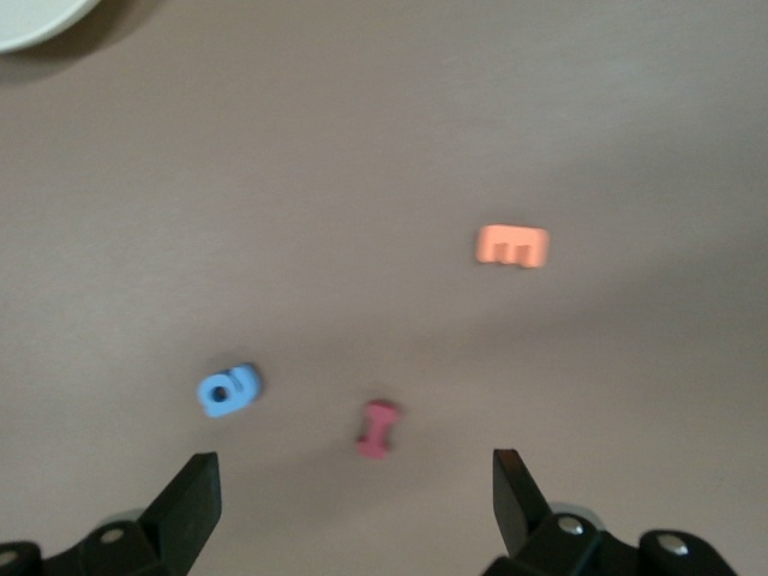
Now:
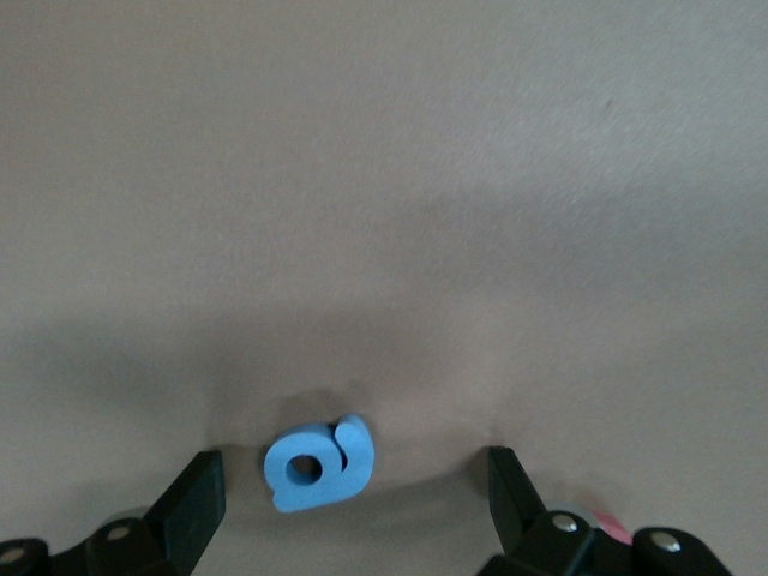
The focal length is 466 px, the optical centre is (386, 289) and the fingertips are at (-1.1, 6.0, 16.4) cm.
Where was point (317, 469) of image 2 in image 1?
[226, 394]
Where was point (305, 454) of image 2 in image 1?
[220, 385]
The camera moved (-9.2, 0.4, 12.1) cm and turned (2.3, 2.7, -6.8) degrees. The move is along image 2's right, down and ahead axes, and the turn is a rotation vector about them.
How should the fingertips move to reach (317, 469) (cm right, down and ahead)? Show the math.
Same point in image 1: (226, 394)
Lens distortion: small
Corrected for the turn = (226, 394) rotated by (-2.3, -2.7, 6.8) degrees = (187, 394)
Parallax in x = 187 - 317 = -130 px
Pixels from centre = 187 - 386 = -199 px
Depth = (focal length × move right - pixels from centre × move ahead) / parallax = (466 × (-9.2) - (-199) × 12.1) / (-130) = (-4287.2 - (-2407.9)) / (-130) = -1879.3 / (-130) = 14.5 cm
Right of the camera = (x - centre x) × depth / focal length = (317 - 386) × 14.5 / 466 = -2.1 cm
Down from the camera = (y - centre y) × depth / focal length = (469 - 289) × 14.5 / 466 = 5.6 cm
Offset = (right, down, depth) - fingertips = (-2.1, 5.6, 14.5) - (-1.1, 6.0, 16.4) = (-1.0, -0.4, -1.9) cm
Between the fingers? yes
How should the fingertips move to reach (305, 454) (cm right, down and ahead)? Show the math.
Same point in image 1: (220, 385)
Lens distortion: small
Corrected for the turn = (220, 385) rotated by (-2.3, -2.7, 6.8) degrees = (182, 384)
Parallax in x = 182 - 305 = -123 px
Pixels from centre = 182 - 386 = -204 px
Depth = (focal length × move right - pixels from centre × move ahead) / parallax = (466 × (-9.2) - (-204) × 12.1) / (-123) = (-4287.2 - (-2468.4)) / (-123) = -1818.8 / (-123) = 14.8 cm
Right of the camera = (x - centre x) × depth / focal length = (305 - 386) × 14.8 / 466 = -2.6 cm
Down from the camera = (y - centre y) × depth / focal length = (454 - 289) × 14.8 / 466 = 5.2 cm
Offset = (right, down, depth) - fingertips = (-2.6, 5.2, 14.8) - (-1.1, 6.0, 16.4) = (-1.5, -0.8, -1.6) cm
Between the fingers? yes
